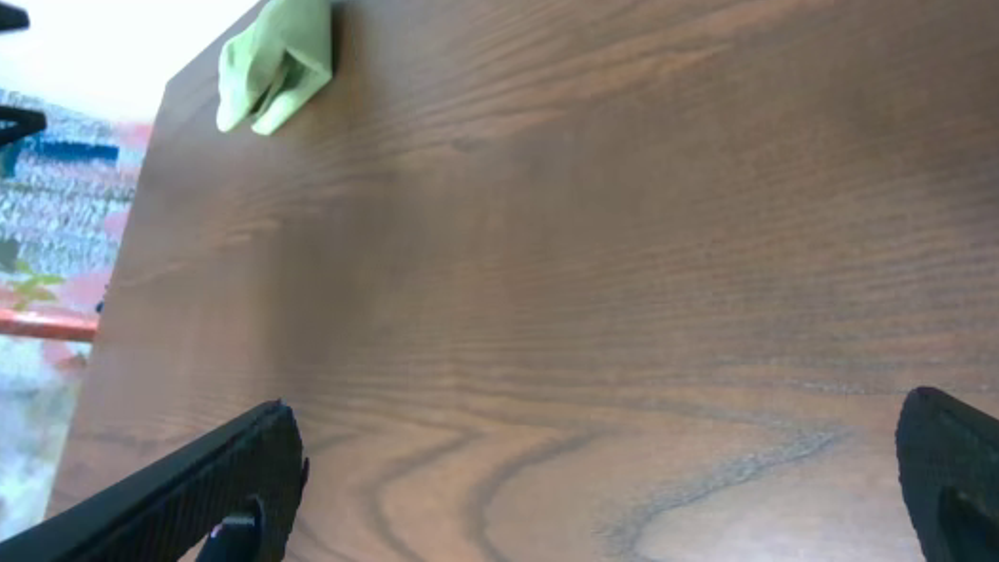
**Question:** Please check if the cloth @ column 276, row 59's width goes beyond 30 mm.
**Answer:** yes

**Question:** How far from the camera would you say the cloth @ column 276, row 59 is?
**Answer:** Looks like 552 mm.

